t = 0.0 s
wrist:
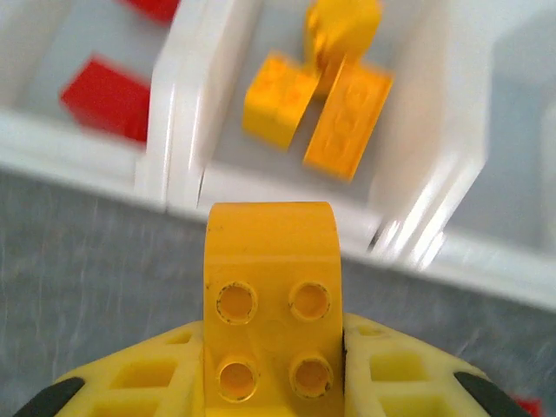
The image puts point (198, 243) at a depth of 197 mm.
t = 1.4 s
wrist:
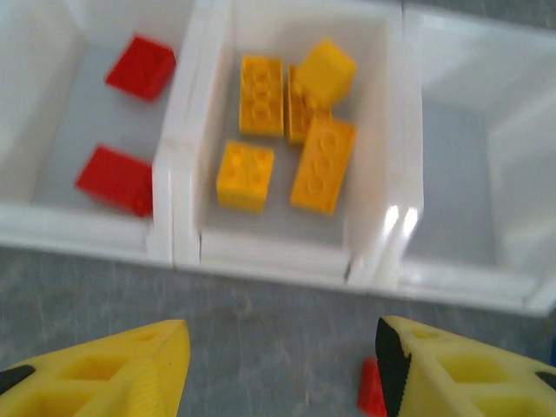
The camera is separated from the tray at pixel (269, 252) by 203 mm.
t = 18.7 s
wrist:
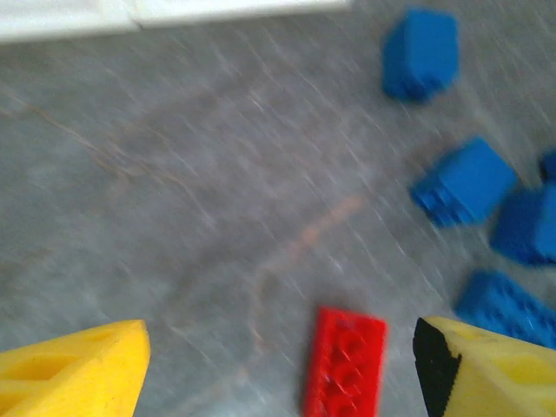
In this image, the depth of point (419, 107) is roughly 226 mm.
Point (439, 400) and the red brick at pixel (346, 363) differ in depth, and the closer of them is point (439, 400).
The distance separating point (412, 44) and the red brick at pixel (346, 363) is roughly 180 mm.
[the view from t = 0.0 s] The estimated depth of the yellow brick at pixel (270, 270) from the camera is 80 mm.
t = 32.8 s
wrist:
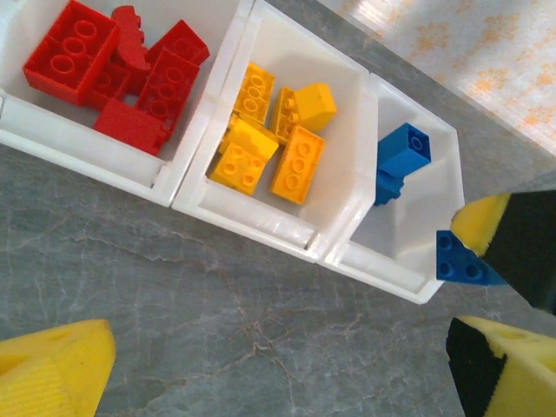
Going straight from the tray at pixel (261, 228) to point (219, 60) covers 120 mm.
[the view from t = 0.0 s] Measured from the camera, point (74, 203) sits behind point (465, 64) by 37 mm.
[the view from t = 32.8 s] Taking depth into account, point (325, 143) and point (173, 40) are 158 mm apart.
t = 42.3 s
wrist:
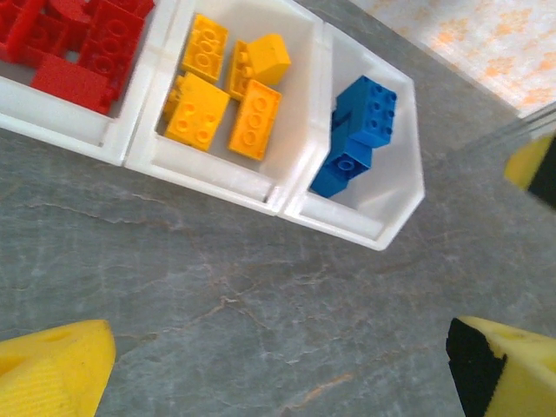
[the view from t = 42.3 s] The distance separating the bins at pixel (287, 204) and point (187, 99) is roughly 111 mm.
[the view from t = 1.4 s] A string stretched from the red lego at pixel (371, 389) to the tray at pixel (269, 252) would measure 108 mm.
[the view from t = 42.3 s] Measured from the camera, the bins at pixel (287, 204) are 273 mm away.
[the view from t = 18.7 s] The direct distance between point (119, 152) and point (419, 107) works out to 190 mm.
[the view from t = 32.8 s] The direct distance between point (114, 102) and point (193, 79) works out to 68 mm.
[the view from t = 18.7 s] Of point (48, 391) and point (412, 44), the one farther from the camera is point (412, 44).
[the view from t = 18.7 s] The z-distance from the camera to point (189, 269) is 186 mm.
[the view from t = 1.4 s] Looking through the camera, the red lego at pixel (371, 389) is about 212 mm away.
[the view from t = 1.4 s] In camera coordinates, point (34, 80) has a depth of 221 mm.
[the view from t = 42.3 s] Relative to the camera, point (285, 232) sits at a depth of 313 mm.
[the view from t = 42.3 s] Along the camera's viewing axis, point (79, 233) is 226 mm out.
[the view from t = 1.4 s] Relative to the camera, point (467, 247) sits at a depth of 260 mm.
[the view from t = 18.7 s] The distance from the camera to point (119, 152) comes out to 189 mm.
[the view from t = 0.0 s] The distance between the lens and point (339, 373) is 66 mm.
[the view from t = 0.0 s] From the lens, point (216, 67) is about 149 mm away.
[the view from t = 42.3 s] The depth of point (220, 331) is 253 mm.
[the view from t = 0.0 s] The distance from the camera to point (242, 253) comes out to 80 mm.
